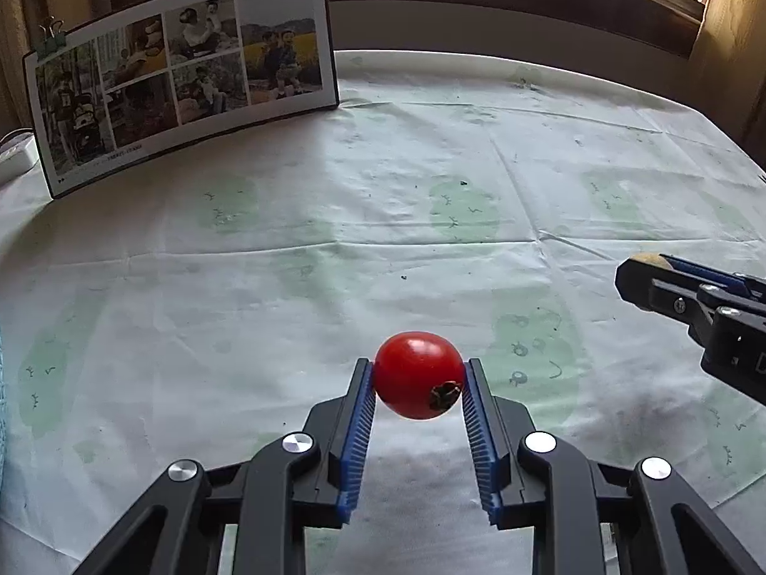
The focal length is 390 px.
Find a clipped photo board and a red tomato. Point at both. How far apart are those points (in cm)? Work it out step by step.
Clipped photo board: at (182, 77), depth ~ 25.0 cm
Red tomato: at (418, 381), depth ~ 10.8 cm
Difference across the image ~ 27.9 cm
Depth difference = 25.0 - 10.8 = 14.2 cm
Total distance = sqrt(difference across the image**2 + depth difference**2) = sqrt(27.9**2 + 14.2**2) = 31.3 cm
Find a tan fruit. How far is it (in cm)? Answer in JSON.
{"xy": [646, 258], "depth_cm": 14.4}
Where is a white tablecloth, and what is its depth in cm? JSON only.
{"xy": [420, 216], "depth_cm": 22.9}
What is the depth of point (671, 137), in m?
0.374
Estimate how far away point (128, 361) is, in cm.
14.6
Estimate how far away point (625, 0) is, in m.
0.568
